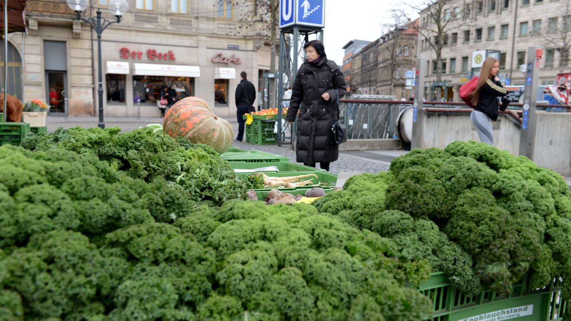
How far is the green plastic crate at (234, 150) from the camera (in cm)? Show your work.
Edge pixels: (222, 154), (248, 151)
Physical size ≈ 37.3 cm
Size in pixels = sqrt((248 - 222)^2 + (154 - 151)^2) = 26 px
Focal length ≈ 450 px
Depth = focal length * physical size / size in pixels = 450 * 37.3 / 26 = 645.6 cm
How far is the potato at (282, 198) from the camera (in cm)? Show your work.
Edge pixels: (274, 198), (295, 198)
Physical size ≈ 16.8 cm
Size in pixels = 295 - 274 = 21 px
Depth = focal length * physical size / size in pixels = 450 * 16.8 / 21 = 360.0 cm
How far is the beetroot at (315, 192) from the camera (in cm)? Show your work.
Edge pixels: (304, 193), (325, 193)
Physical size ≈ 18.0 cm
Size in pixels = 325 - 304 = 21 px
Depth = focal length * physical size / size in pixels = 450 * 18.0 / 21 = 385.7 cm
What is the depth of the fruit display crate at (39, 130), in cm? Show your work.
Edge pixels: (30, 130), (47, 130)
Physical size ≈ 36.2 cm
Size in pixels = 47 - 30 = 17 px
Depth = focal length * physical size / size in pixels = 450 * 36.2 / 17 = 958.2 cm
